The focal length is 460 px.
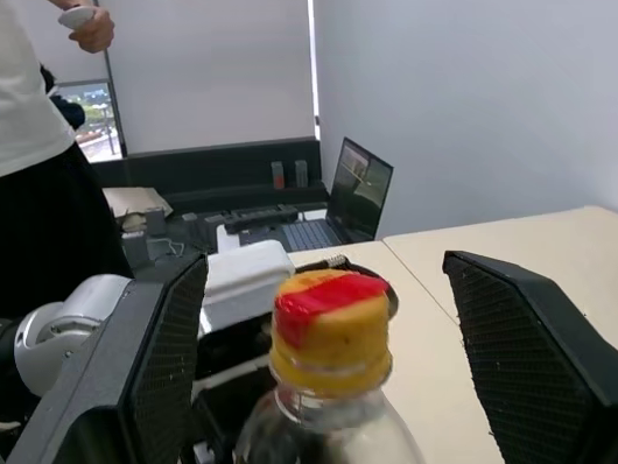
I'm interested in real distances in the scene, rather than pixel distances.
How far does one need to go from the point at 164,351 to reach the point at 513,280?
5.9 cm

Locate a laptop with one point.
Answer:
(362, 194)

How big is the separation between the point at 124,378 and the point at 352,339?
50mm

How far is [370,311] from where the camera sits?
0.099m

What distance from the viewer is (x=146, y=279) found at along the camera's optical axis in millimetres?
81

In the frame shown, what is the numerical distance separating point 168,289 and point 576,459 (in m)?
0.066

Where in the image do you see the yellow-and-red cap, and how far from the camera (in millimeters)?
(328,327), 95 millimeters

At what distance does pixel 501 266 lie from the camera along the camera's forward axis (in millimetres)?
90

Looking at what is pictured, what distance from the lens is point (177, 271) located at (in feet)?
0.280

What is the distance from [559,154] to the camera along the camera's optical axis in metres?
0.836

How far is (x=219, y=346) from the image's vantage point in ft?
0.513

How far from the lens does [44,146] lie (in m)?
0.778

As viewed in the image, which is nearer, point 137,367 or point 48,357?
point 137,367

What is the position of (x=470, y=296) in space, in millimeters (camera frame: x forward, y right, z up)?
(94, 32, -13)

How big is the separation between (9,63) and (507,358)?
0.893 meters

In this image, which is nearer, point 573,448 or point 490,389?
point 573,448

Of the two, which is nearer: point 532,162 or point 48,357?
point 48,357

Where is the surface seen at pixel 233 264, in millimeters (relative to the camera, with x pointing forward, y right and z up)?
(156, -26, -11)

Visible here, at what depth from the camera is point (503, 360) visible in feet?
0.265
